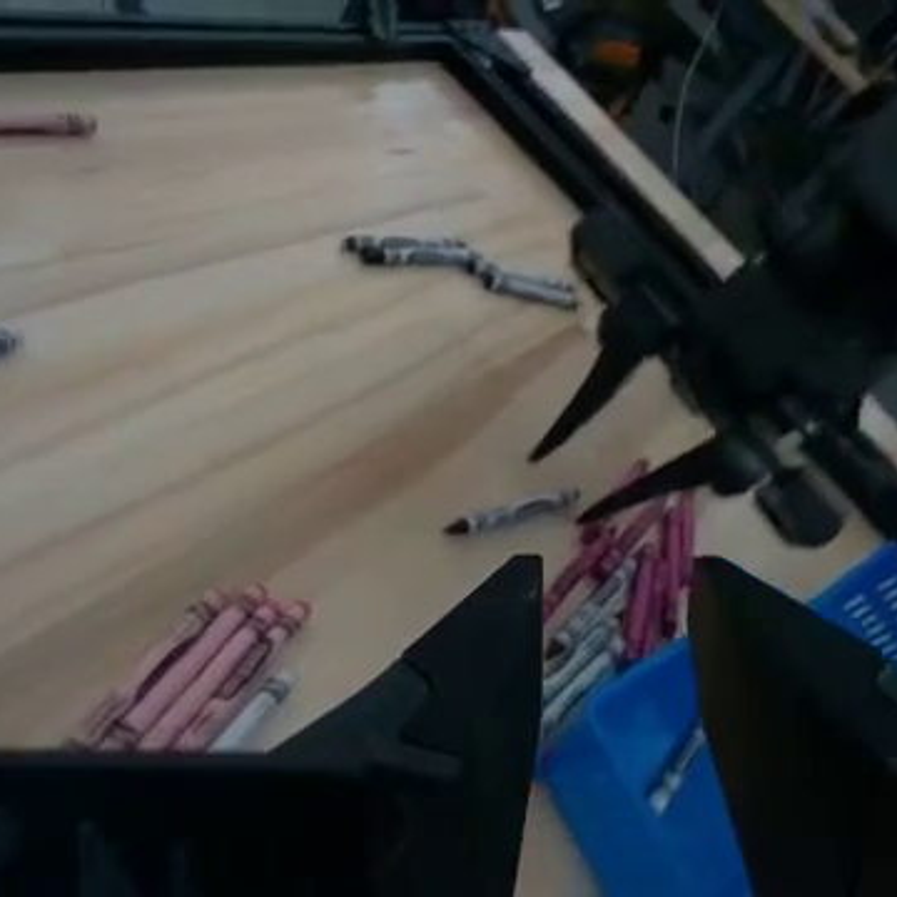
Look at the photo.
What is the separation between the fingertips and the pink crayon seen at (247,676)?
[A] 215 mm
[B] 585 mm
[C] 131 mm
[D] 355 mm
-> A
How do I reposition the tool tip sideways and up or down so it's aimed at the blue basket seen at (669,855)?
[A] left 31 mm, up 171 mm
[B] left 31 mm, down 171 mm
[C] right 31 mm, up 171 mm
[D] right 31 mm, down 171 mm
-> D
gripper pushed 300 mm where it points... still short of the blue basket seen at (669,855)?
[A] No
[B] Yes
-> A
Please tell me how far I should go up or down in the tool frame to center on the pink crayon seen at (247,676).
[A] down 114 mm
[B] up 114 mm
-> A
